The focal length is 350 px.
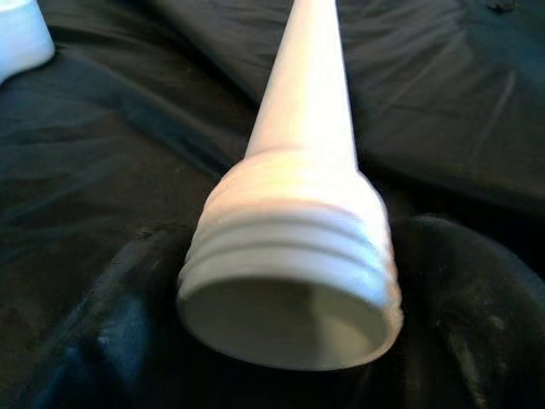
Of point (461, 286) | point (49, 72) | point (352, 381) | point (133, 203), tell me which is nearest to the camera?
point (461, 286)

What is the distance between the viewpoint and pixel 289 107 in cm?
10.2

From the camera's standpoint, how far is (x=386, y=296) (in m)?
0.06

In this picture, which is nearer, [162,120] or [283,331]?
[283,331]

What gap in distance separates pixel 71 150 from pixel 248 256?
0.411 ft

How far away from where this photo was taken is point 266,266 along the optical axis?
58mm

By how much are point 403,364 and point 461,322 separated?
0.064 ft

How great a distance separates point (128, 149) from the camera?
5.90 inches

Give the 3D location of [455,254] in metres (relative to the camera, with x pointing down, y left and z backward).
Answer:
(0.011, -0.035, -0.067)

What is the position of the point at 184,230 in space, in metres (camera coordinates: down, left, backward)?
(0.007, 0.022, -0.084)

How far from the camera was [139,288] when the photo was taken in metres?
0.07

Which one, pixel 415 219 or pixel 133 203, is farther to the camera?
pixel 133 203

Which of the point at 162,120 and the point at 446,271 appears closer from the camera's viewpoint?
the point at 446,271

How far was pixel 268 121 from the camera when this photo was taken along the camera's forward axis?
0.10 m

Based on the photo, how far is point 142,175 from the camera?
5.41 inches

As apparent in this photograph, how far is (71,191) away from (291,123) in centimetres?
9.0

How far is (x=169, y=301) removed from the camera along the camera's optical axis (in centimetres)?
7.3

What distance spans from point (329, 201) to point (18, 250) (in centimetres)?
10.4

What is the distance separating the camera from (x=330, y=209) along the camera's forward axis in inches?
2.51

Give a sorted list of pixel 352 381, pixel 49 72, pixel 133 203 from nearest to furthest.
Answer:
pixel 352 381, pixel 133 203, pixel 49 72

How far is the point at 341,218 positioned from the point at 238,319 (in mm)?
30

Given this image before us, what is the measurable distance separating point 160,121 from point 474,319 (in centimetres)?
14.5

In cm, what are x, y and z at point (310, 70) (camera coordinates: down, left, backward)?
(-4.6, -1.3, -12.1)
